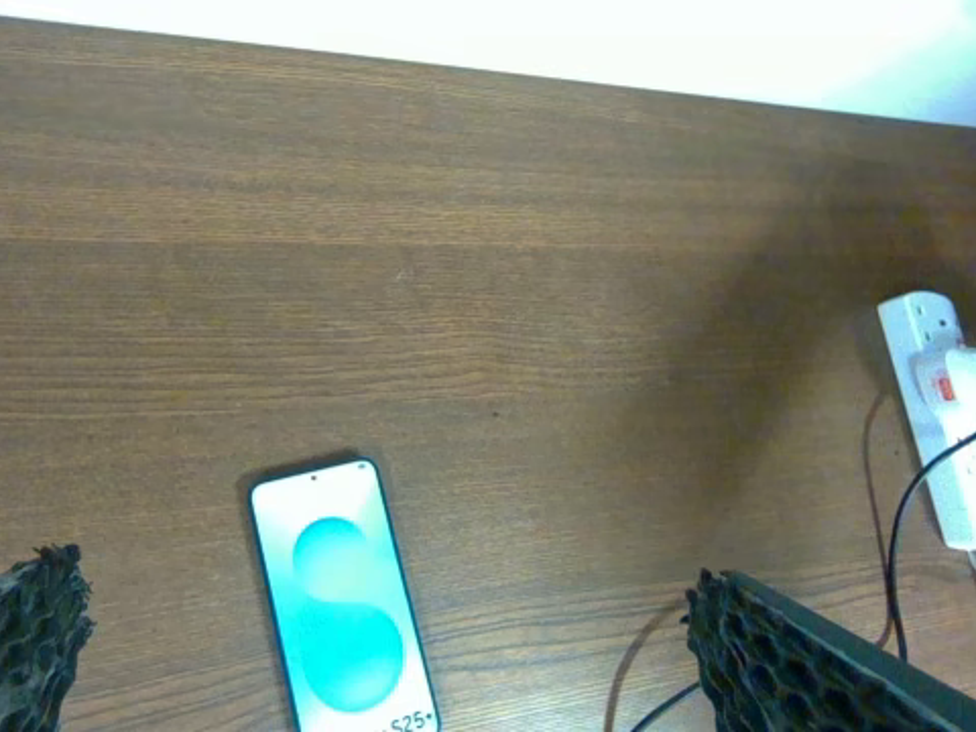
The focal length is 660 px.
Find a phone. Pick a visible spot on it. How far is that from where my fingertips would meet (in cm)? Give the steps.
Where the fingertips would meet: at (392, 601), depth ≈ 9.5 cm
Phone: at (332, 570), depth ≈ 36.4 cm
Ahead = object depth − fingertip depth = 36.4 − 9.5 = 26.9 cm
Right of the fingertips ≈ -3.6 cm
Down from the fingertips ≈ 7.8 cm
Total distance = √(ahead² + right² + down²) = √(26.9² + (-3.6)² + 7.8²) = 28.2 cm
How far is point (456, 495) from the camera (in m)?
0.407
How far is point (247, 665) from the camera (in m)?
0.347
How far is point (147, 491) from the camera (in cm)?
35.6
